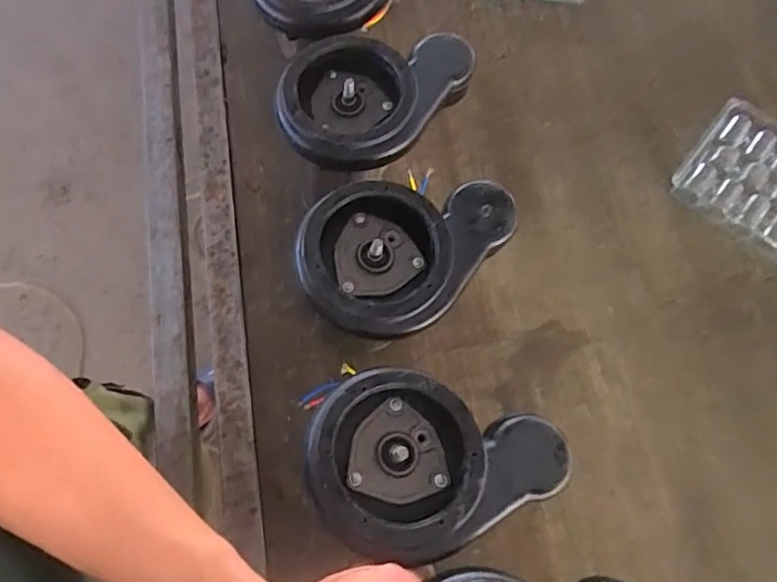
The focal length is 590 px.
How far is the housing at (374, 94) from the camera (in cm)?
48.9
